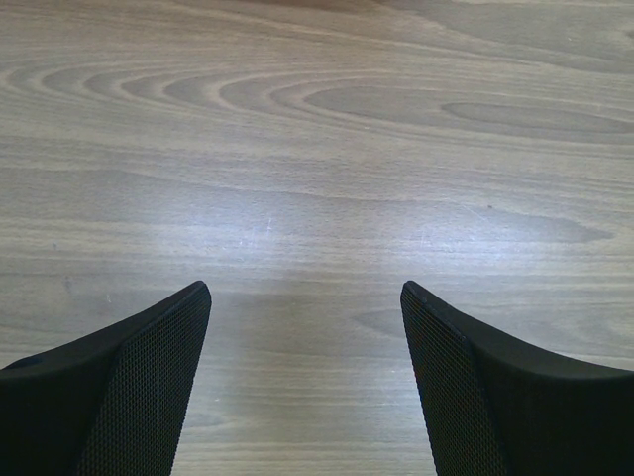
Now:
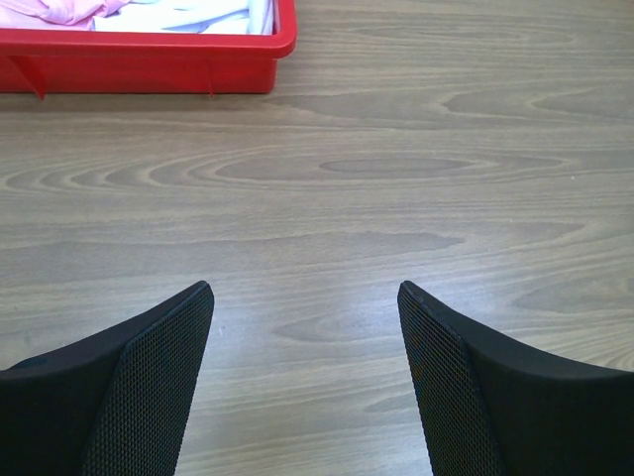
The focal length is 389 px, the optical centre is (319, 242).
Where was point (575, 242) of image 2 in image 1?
out of view
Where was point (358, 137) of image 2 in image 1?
[499, 71]
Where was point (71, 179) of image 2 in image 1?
[122, 87]
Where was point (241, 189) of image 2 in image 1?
[335, 127]
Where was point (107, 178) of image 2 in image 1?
[166, 91]
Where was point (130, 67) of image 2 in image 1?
out of view
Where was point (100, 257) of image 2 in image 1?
[153, 195]
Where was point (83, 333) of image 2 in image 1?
[130, 287]
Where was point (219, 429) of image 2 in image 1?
[278, 421]
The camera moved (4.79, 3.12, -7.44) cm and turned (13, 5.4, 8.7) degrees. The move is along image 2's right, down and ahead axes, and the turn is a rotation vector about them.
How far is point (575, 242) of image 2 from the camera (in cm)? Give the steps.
In image 1: out of view, so can't triangulate
Depth ≈ 38.0 cm
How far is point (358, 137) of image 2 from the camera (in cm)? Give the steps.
In image 1: (499, 71)
Lens distortion: small
Corrected for the turn = (499, 71) rotated by (-13, -5.4, -8.7) degrees = (427, 152)
Parallax in x = 427 − 358 = 69 px
Pixels from centre = 427 − 319 = 108 px
Depth = (focal length × move right − pixels from centre × move ahead) ÷ parallax = (389 × 4.79 − 108 × (-7.44)) ÷ 69 = (1863.31 − (-803.52)) ÷ 69 = 2666.83 ÷ 69 = 38.6 cm
